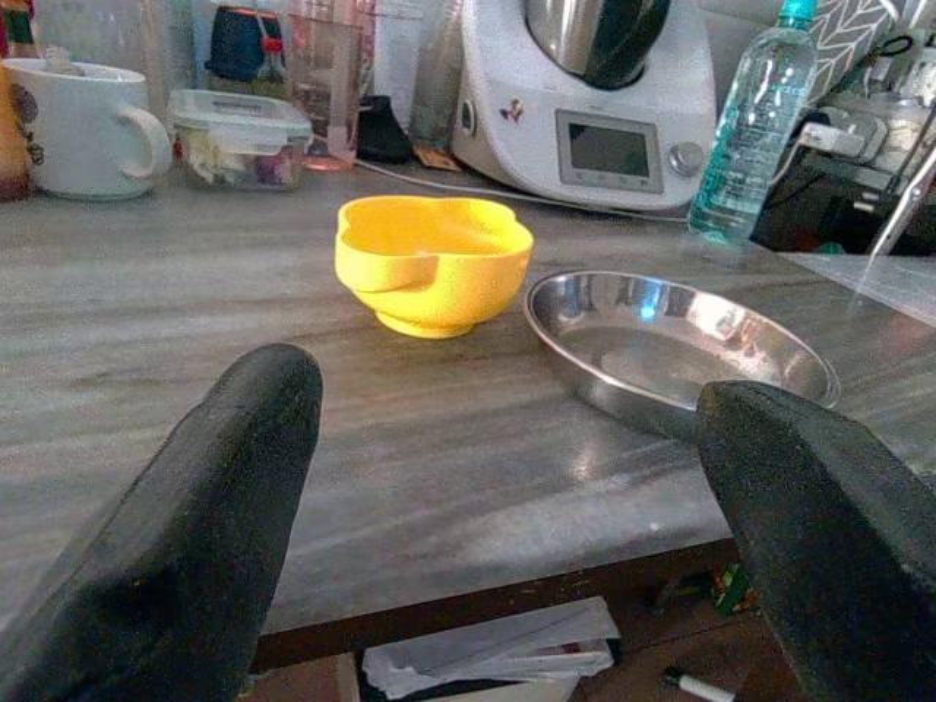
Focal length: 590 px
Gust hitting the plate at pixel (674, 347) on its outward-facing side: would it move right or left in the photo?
left
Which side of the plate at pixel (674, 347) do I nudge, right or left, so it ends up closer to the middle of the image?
right
